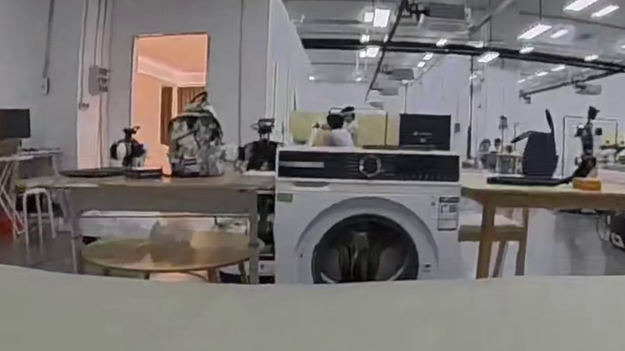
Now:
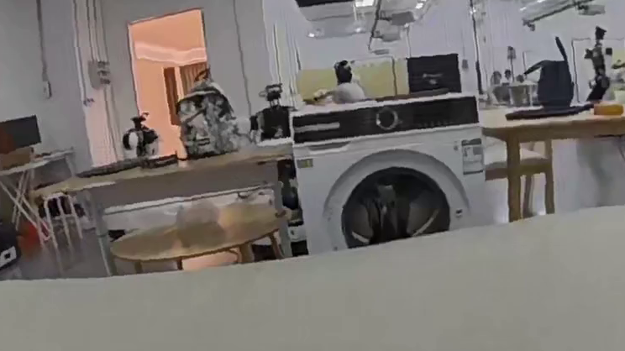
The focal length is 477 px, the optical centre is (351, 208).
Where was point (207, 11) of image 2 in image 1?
[214, 37]
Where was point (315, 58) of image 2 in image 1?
[311, 101]
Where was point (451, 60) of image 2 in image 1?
[443, 122]
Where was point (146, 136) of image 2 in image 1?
[134, 149]
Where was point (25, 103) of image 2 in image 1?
[21, 95]
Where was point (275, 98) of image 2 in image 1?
[266, 132]
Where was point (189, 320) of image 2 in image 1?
[151, 326]
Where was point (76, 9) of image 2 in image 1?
[87, 13]
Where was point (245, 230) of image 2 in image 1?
[216, 255]
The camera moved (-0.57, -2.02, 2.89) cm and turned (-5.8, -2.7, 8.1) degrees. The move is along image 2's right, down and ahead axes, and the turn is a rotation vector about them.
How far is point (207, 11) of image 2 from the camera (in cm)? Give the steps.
Match in image 1: (214, 37)
Lens distortion: too large to triangulate
Depth by eye ≈ 601.3 cm
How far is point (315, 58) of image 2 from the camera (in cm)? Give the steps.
Match in image 1: (311, 101)
Lens distortion: small
Without the rotation = (311, 101) rotated by (5.8, 2.7, -8.1) degrees = (314, 55)
Shift in y = 55 - 58 = -3 px, too small to triangulate
Depth by eye ≈ 849.5 cm
